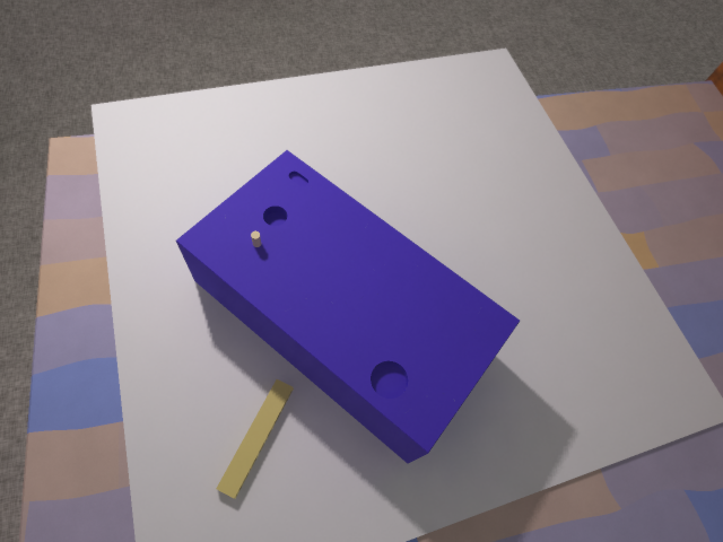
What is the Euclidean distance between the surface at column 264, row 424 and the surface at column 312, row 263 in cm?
12.0
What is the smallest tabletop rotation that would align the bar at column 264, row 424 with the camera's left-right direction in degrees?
65
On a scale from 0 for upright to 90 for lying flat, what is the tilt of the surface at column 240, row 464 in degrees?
90
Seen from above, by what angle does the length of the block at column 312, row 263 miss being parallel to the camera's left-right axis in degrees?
39
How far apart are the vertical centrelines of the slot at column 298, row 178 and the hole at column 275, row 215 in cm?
3.8
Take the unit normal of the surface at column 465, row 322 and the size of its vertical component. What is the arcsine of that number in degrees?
90
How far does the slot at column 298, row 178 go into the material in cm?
0.3
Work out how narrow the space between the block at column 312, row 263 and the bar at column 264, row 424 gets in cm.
1.3
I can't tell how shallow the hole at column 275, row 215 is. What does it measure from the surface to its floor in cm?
0.9
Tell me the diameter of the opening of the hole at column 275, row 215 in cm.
1.8
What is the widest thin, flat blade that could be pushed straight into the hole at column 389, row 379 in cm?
2.4
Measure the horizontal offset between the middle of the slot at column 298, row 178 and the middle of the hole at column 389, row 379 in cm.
16.7
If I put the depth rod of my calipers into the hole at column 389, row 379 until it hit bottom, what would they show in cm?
0.6
